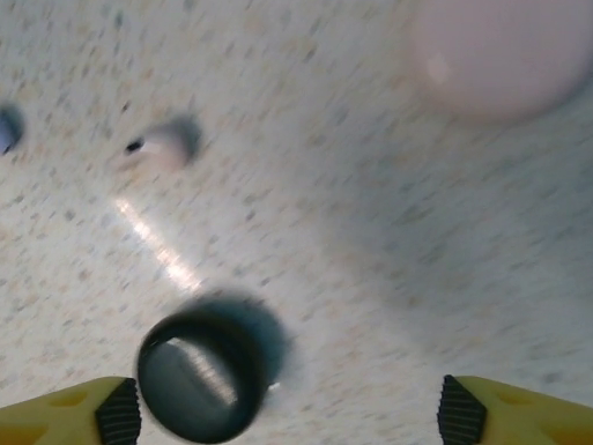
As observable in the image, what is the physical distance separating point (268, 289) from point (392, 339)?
4.6 centimetres

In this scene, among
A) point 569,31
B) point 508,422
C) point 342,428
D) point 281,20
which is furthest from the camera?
point 342,428

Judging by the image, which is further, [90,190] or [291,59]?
[90,190]

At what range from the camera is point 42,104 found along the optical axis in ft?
0.545

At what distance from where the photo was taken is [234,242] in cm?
16.2

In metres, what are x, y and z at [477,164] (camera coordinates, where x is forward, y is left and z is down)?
(0.143, -0.056, -0.018)

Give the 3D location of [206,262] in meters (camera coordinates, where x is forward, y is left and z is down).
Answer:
(0.165, 0.033, 0.015)

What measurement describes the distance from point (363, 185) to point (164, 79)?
0.255 feet

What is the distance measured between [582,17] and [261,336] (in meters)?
0.135

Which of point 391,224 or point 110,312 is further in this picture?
point 110,312

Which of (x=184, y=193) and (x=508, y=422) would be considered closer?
(x=508, y=422)

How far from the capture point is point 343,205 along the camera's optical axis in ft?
0.500

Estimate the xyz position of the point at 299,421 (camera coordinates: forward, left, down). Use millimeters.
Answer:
(169, -1, 75)

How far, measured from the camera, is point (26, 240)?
6.99 inches

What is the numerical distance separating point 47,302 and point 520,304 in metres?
0.177

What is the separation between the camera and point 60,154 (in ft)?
0.552

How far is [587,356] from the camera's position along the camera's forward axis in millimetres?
146

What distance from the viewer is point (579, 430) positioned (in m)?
0.069

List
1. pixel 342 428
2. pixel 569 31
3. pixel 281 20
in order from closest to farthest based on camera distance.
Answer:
pixel 569 31 → pixel 281 20 → pixel 342 428

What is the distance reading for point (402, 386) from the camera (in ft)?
0.522

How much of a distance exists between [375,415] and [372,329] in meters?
0.033

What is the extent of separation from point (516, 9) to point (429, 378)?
116 millimetres

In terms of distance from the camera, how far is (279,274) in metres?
0.161
